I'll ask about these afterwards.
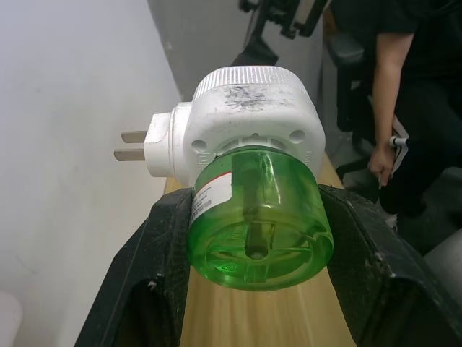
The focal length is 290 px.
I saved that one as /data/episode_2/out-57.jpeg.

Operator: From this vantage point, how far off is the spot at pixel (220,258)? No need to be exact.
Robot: 81 millimetres or so.
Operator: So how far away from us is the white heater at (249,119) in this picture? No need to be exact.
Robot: The camera is 88 millimetres from the white heater at (249,119).
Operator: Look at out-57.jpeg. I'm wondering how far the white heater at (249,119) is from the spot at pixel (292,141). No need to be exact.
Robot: Around 17 millimetres.
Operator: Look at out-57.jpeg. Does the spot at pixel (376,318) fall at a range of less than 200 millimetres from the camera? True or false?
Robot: True
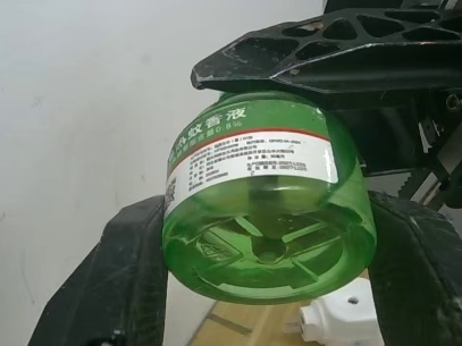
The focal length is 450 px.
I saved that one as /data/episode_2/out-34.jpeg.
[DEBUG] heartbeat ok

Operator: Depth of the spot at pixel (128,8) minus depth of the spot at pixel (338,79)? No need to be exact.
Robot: It's 205 millimetres farther away.
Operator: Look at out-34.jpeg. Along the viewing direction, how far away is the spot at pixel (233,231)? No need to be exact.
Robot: About 86 millimetres from the camera.
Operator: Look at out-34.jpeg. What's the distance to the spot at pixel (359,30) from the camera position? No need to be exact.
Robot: Roughly 93 millimetres.
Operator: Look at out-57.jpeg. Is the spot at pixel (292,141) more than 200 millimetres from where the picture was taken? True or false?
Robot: False
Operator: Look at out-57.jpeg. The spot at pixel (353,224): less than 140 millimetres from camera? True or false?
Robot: True
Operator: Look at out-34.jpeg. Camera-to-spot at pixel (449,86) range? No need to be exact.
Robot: 97 millimetres.
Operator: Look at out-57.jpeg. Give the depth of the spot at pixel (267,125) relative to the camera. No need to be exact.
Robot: Depth: 89 millimetres.
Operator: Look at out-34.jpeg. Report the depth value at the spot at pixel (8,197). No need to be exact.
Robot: I'd estimate 224 millimetres.
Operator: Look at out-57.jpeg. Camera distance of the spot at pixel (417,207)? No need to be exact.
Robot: Depth: 929 millimetres.
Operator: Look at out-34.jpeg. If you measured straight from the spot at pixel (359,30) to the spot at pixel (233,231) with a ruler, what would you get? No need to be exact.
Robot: About 49 millimetres.
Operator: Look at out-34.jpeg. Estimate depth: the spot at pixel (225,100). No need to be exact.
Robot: Close to 90 millimetres.
